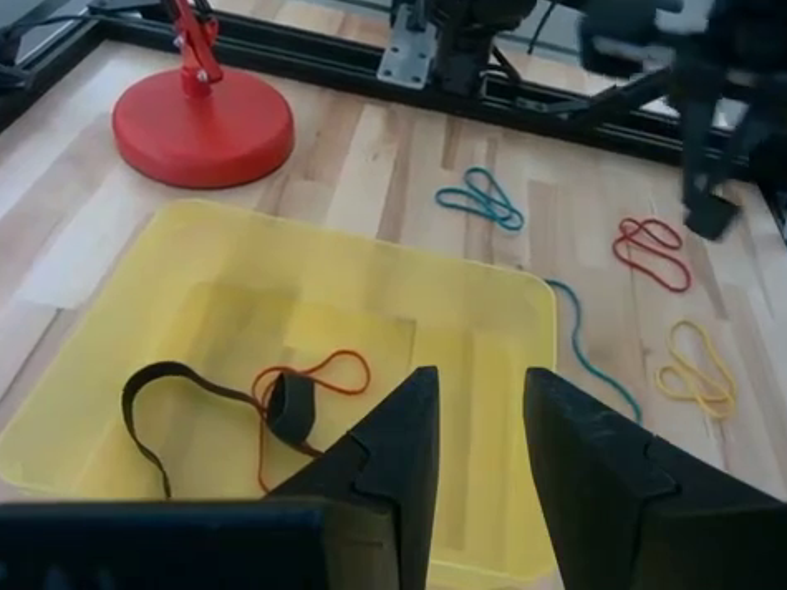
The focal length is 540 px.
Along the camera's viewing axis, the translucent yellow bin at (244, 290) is 37.7 centimetres out.
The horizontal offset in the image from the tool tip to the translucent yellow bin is 14.6 centimetres to the left.
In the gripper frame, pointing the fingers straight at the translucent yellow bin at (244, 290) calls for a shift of 14.6 centimetres to the left and 7.0 centimetres down.
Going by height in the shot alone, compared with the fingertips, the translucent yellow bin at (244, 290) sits higher.
